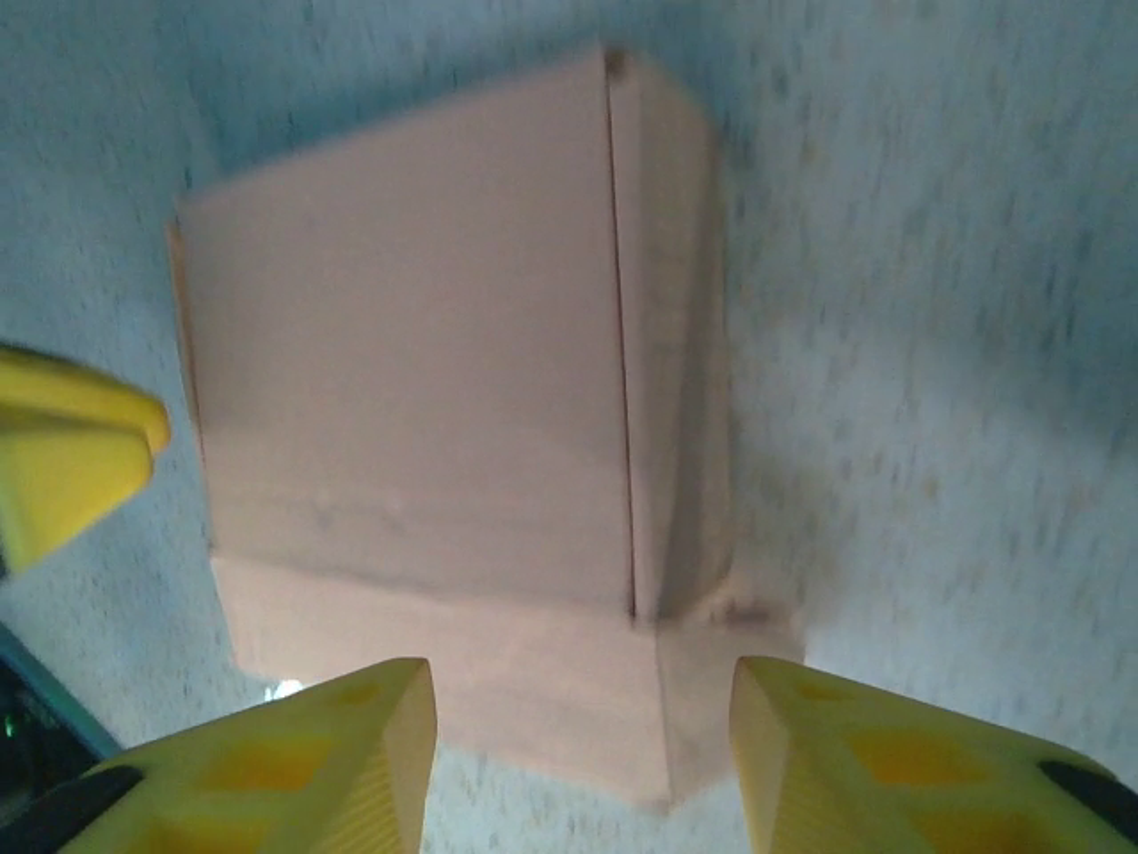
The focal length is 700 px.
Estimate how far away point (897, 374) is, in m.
0.139
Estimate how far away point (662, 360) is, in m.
0.126
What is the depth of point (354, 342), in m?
0.160
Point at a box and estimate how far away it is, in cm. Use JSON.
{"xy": [456, 351], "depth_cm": 14.4}
